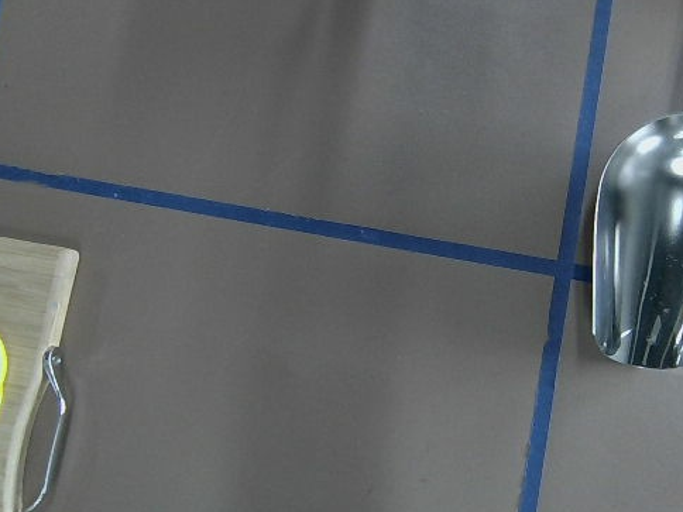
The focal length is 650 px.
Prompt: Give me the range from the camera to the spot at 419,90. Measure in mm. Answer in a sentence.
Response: The range from the camera to the spot at 419,90 is 417 mm.

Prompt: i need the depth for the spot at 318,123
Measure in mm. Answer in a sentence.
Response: The spot at 318,123 has a depth from the camera of 422 mm.

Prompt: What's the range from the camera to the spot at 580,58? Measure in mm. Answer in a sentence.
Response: The distance between the lens and the spot at 580,58 is 409 mm.

